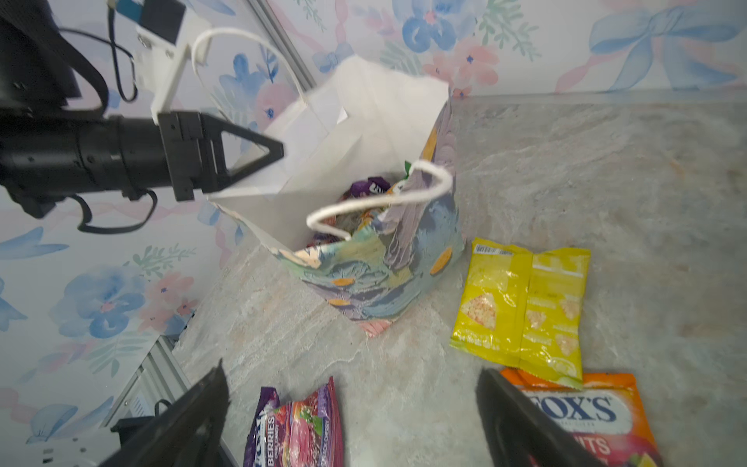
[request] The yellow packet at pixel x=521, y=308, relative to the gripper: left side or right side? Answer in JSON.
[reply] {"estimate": "right"}
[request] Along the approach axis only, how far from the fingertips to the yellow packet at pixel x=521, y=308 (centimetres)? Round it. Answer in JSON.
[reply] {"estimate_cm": 17}
